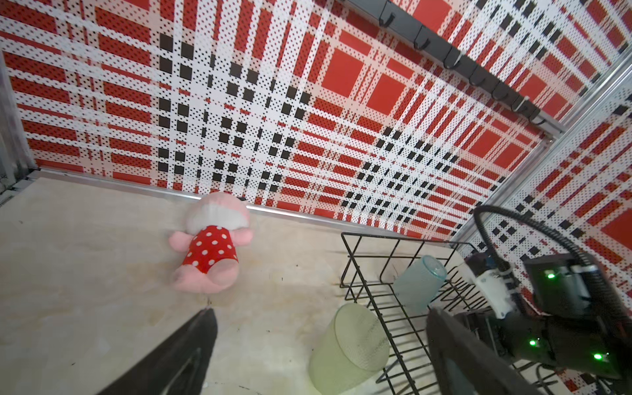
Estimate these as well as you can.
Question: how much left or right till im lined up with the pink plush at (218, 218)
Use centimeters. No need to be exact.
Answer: Looks like 17cm to the left.

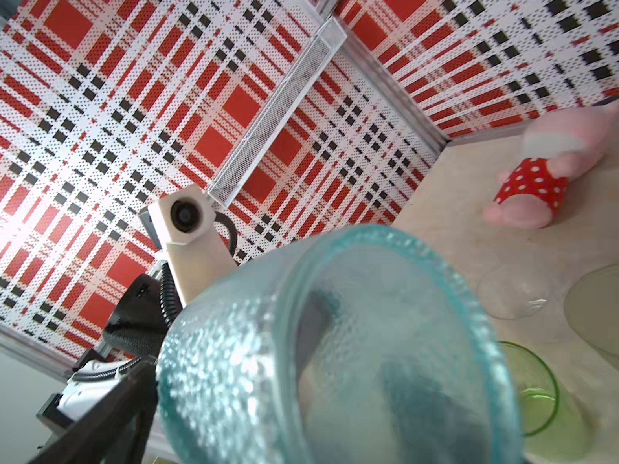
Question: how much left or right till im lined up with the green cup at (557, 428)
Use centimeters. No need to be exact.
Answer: Looks like 24cm to the right.

